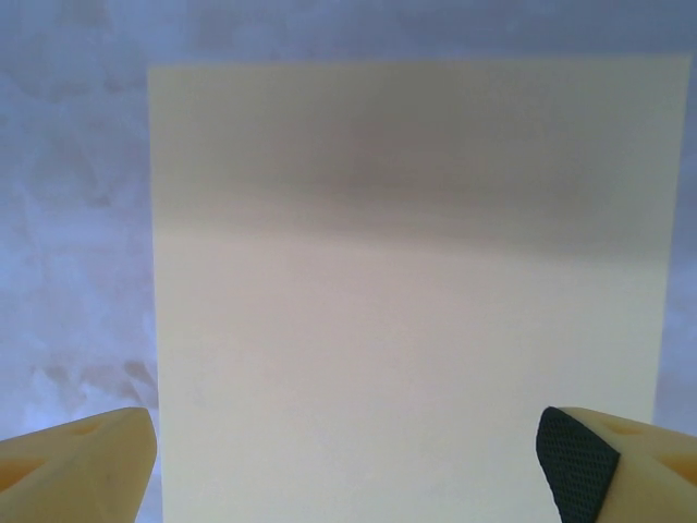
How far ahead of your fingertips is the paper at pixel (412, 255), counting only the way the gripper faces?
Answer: The paper at pixel (412, 255): 75 millimetres.
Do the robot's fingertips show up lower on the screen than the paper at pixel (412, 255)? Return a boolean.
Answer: True.
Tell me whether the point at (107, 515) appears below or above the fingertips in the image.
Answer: The point at (107, 515) appears below the fingertips in the image.
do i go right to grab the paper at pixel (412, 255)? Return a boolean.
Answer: true
